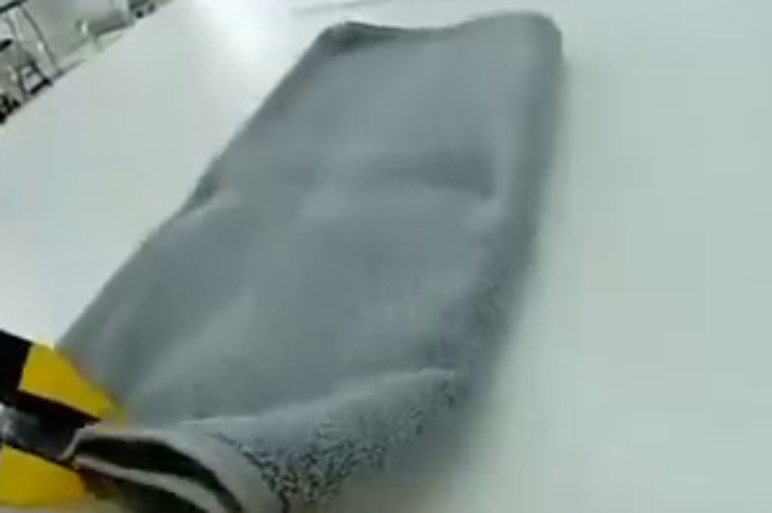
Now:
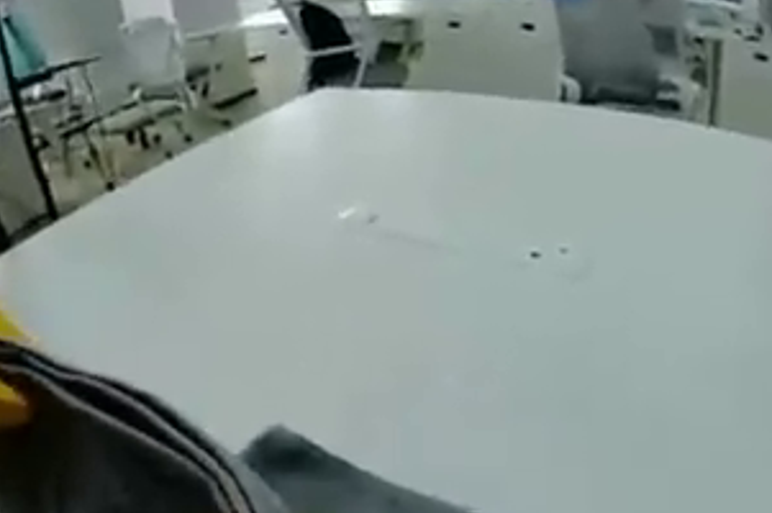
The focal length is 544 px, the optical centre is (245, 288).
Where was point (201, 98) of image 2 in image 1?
hidden
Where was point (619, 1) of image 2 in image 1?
out of view
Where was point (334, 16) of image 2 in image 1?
out of view
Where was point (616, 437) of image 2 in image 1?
[648, 88]
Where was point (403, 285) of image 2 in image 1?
hidden
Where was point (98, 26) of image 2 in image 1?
out of view
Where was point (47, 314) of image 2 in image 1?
[13, 176]
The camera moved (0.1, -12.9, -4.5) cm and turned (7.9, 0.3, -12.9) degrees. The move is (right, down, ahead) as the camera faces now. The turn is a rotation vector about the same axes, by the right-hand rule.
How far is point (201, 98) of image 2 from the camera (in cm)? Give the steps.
Same point in image 1: hidden, so can't triangulate
Depth ≈ 387.8 cm
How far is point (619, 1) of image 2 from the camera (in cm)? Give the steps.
Same point in image 1: out of view, so can't triangulate
Depth ≈ 166.9 cm
